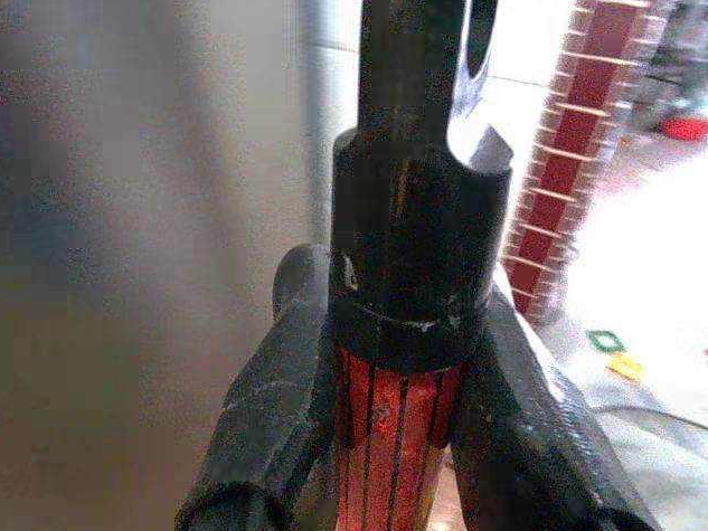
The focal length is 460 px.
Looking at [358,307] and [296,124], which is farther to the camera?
[296,124]

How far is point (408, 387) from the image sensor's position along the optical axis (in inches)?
2.67

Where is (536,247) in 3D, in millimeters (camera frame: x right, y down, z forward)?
(218, -22, 545)

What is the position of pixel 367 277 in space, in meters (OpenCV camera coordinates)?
(0.002, 0.002, 0.061)

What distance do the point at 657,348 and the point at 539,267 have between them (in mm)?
786

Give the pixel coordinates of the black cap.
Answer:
(403, 267)

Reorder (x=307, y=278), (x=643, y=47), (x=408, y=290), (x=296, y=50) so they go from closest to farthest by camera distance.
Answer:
(x=408, y=290) → (x=307, y=278) → (x=643, y=47) → (x=296, y=50)

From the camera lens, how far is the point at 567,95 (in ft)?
1.460

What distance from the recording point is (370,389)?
0.070 m

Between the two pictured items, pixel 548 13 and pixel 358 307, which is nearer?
pixel 358 307

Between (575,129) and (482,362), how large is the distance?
465 mm

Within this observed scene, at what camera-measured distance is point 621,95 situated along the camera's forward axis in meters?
0.420

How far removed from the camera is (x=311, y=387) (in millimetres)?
60

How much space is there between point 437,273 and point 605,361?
1181 mm

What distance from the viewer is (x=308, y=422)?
0.057 meters

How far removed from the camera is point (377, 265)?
59 mm

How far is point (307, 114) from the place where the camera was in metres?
0.575
